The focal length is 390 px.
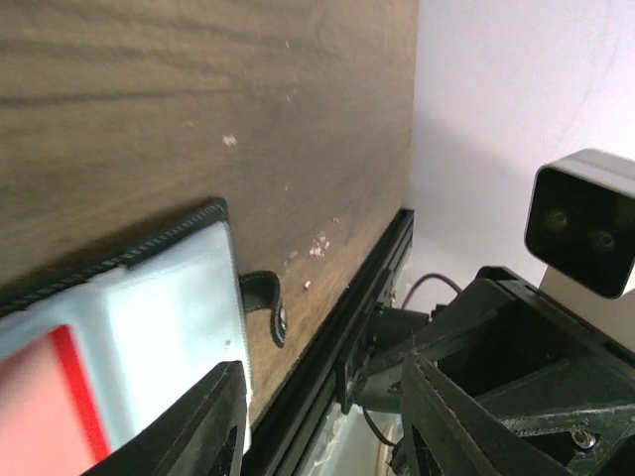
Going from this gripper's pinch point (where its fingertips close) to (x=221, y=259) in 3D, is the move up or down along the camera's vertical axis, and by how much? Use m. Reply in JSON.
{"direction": "up", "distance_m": 0.028}

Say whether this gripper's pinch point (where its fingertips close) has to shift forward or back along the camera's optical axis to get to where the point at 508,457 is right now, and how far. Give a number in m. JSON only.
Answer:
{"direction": "back", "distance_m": 0.043}

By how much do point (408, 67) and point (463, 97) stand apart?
5.12 inches

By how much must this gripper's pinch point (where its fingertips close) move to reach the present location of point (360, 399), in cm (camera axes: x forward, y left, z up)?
(4.6, -1.4, -2.3)

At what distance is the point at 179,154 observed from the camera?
0.141 m

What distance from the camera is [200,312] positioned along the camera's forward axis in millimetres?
142

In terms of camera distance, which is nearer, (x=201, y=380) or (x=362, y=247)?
(x=201, y=380)

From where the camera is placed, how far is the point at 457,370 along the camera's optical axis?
172mm

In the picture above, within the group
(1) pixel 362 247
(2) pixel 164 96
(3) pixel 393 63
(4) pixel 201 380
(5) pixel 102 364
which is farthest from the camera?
(3) pixel 393 63

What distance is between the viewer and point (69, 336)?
9.7 cm

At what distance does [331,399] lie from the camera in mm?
354

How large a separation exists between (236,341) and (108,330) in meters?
0.065

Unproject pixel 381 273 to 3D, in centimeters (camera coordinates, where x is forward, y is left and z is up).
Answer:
(47.6, -7.3, -3.9)

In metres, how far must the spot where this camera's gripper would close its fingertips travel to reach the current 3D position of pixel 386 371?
0.050

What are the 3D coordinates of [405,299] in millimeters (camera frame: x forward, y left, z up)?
(737, -159, -111)

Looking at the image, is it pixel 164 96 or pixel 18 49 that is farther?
pixel 164 96

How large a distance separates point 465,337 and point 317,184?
150mm

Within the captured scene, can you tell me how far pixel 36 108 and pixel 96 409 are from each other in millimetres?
80

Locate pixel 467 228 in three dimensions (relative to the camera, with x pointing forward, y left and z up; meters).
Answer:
(0.668, -0.252, 0.022)

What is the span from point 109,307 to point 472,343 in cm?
13.4

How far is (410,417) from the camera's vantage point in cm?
8.6

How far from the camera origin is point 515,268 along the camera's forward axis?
662 mm

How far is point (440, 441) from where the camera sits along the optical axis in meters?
0.067

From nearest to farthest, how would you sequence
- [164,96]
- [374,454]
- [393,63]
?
[164,96], [393,63], [374,454]

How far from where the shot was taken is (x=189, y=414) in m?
0.065

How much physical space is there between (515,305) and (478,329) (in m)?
0.023

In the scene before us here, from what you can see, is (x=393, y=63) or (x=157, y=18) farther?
(x=393, y=63)
